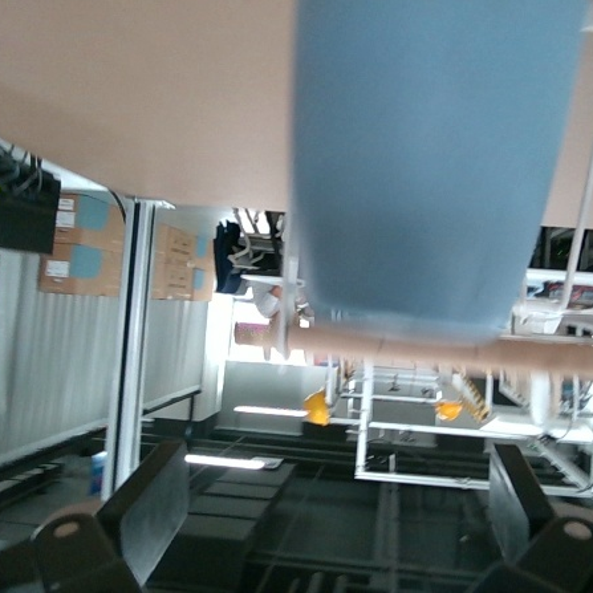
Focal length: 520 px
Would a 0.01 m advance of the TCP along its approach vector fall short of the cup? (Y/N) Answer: Y.
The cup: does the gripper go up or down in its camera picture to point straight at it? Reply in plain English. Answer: The answer is up.
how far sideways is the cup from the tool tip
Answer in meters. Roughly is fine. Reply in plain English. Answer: I'd say 0.03 m to the right.
